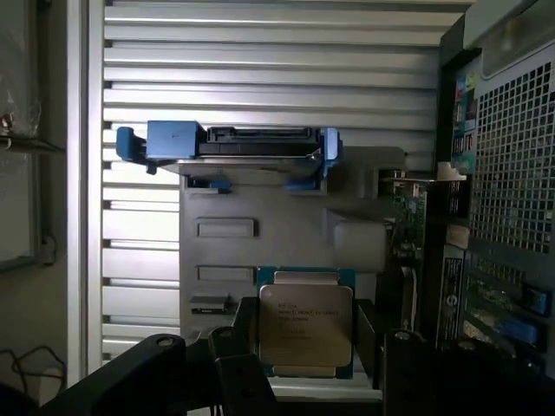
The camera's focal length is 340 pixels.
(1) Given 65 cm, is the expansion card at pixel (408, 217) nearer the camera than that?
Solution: yes
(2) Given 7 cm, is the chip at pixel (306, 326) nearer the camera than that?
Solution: no
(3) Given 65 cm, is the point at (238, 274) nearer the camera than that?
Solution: yes
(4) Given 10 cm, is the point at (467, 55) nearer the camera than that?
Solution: no
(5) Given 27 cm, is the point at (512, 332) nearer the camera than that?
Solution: yes
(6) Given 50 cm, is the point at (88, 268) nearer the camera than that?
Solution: yes
